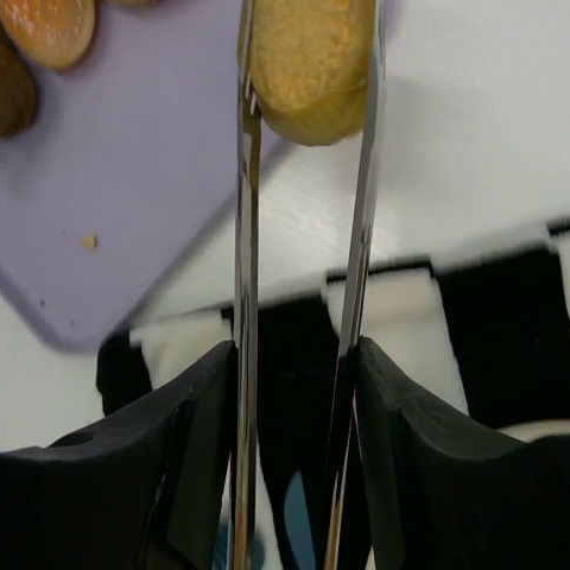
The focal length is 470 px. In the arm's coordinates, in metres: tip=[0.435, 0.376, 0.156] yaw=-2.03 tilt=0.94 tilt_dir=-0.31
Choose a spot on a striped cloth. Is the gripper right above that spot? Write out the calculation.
Striped cloth: pixel (557, 320)
Going straight down, the gripper lands at: (346, 332)
Error right in the picture ≈ 0.105 m
Error up in the picture ≈ 0.006 m
Picture right, in the arm's axes = (cos(yaw), sin(yaw)) = (cos(-2.03), sin(-2.03)) = (-0.443, -0.896)
Picture up, in the arm's axes = (-sin(yaw), cos(yaw)) = (0.896, -0.443)
Move = error right · picture right + error up · picture up = 0.105 · (-0.443, -0.896) + 0.006 · (0.896, -0.443) = (-0.041, -0.097) m
Target = tip + move = (0.435, 0.376) + (-0.041, -0.097) = (0.394, 0.279) m
Length of the move = √((-0.041)² + (-0.097)²) = 0.105 m
Lined up (within 0.02 m)? 0.105 ≥ 0.02, so no
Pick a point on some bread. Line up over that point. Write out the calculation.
Bread: pixel (312, 46)
Going straight down, the gripper lands at: (346, 332)
Error right in the picture ≈ 0.008 m, after correcting for the viewing angle (in raw pixels, the point is left of the landing spot)
Error up in the picture ≈ 0.091 m
Picture right, in the arm's axes = (cos(yaw), sin(yaw)) = (cos(-2.03), sin(-2.03)) = (-0.443, -0.896)
Picture up, in the arm's axes = (-sin(yaw), cos(yaw)) = (0.896, -0.443)
Move = error right · picture right + error up · picture up = 0.008 · (-0.443, -0.896) + 0.091 · (0.896, -0.443) = (0.078, -0.047) m
Target = tip + move = (0.435, 0.376) + (0.078, -0.047) = (0.513, 0.329) m
Length of the move = √(0.078² + (-0.047)²) = 0.091 m
Lined up before the move (within 0.02 m)? 0.091 ≥ 0.02, so no
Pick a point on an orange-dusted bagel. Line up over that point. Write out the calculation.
Orange-dusted bagel: pixel (54, 30)
Going straight down, the gripper lands at: (346, 332)
Error right in the picture ≈ -0.153 m
Error up in the picture ≈ 0.167 m
Picture right, in the arm's axes = (cos(yaw), sin(yaw)) = (cos(-2.03), sin(-2.03)) = (-0.443, -0.896)
Picture up, in the arm's axes = (-sin(yaw), cos(yaw)) = (0.896, -0.443)
Move = error right · picture right + error up · picture up = -0.153 · (-0.443, -0.896) + 0.167 · (0.896, -0.443) = (0.217, 0.063) m
Target = tip + move = (0.435, 0.376) + (0.217, 0.063) = (0.652, 0.439) m
Length of the move = √(0.217² + 0.063²) = 0.226 m
Lined up before the move (within 0.02 m)? 0.226 ≥ 0.02, so no
